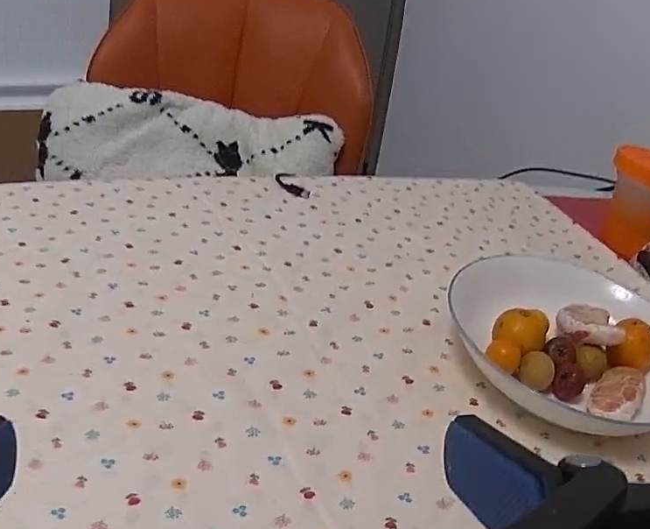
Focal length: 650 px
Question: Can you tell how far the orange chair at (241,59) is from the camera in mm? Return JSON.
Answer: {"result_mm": 1083}

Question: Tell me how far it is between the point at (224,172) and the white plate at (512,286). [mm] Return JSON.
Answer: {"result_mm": 589}

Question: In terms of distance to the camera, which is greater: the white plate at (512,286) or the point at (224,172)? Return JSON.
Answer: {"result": "point at (224,172)"}

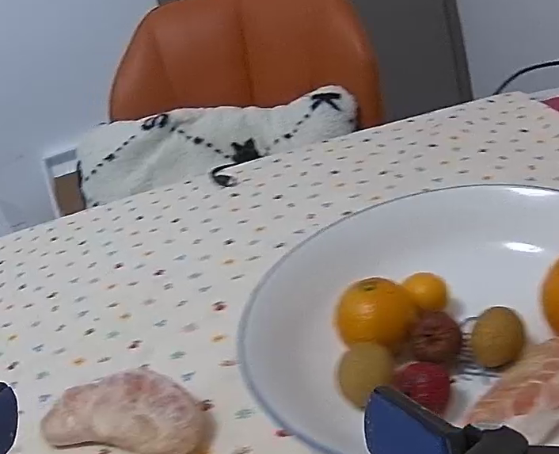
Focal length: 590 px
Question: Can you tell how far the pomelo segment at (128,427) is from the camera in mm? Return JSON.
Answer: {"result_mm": 259}

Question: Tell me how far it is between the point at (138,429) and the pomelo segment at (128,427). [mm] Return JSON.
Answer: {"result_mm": 6}

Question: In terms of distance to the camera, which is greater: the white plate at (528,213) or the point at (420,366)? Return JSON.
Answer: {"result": "white plate at (528,213)"}

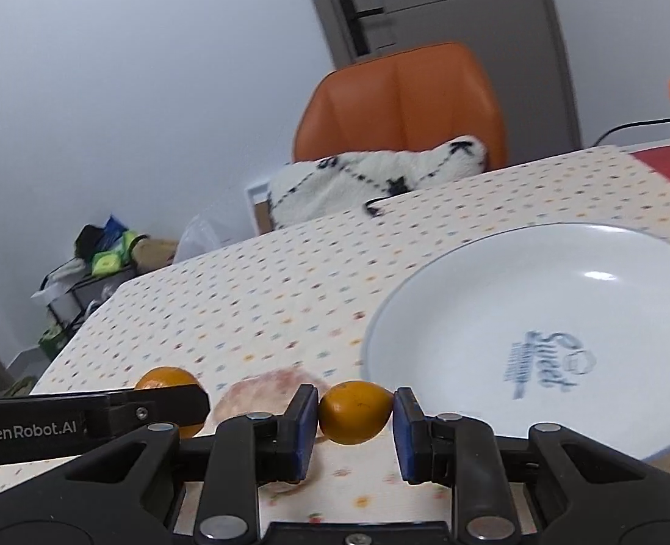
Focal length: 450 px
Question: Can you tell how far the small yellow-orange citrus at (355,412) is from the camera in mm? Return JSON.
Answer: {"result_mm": 132}

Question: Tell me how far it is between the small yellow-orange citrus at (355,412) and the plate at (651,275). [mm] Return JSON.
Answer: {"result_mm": 216}

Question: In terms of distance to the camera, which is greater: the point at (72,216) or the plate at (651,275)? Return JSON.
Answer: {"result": "point at (72,216)"}

